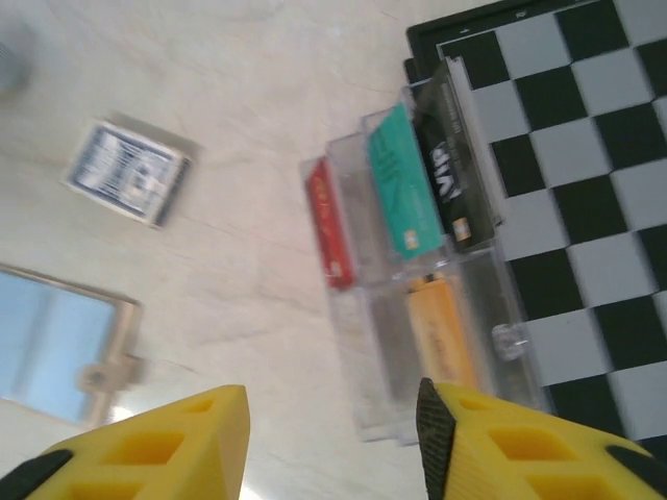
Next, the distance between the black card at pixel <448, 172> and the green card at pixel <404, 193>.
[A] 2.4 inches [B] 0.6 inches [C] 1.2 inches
C
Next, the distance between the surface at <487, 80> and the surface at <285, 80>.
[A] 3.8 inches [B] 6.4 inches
B
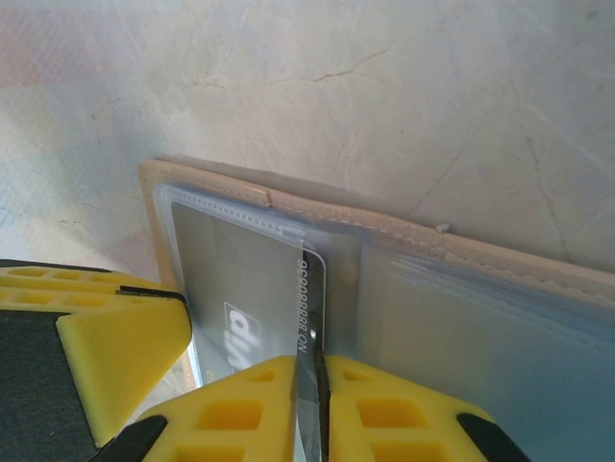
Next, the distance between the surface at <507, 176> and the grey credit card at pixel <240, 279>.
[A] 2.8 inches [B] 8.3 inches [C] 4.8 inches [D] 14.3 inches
A
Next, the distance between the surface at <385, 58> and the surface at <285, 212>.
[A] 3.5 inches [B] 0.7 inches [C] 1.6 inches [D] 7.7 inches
C
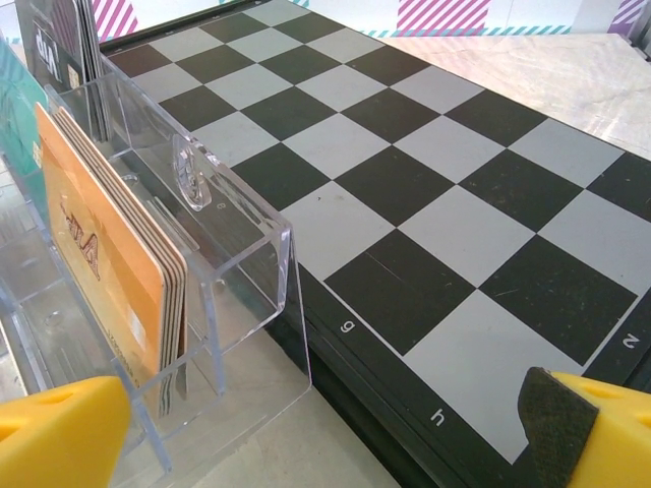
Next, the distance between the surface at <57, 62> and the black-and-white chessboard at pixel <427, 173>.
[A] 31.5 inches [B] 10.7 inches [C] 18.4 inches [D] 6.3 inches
D
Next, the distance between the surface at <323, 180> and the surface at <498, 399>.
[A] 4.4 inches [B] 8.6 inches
A
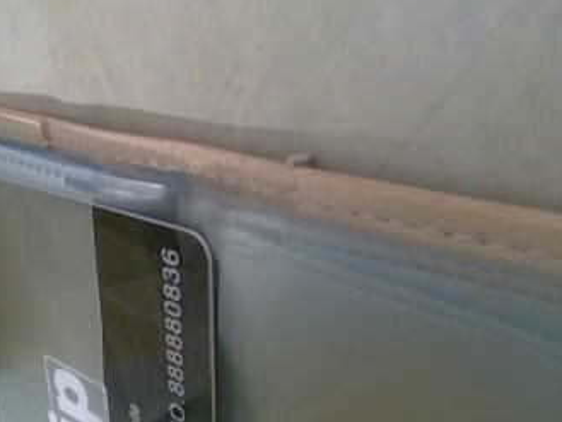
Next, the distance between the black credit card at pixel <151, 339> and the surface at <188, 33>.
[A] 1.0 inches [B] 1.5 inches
B
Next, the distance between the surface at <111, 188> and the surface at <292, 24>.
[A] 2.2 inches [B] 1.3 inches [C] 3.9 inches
B
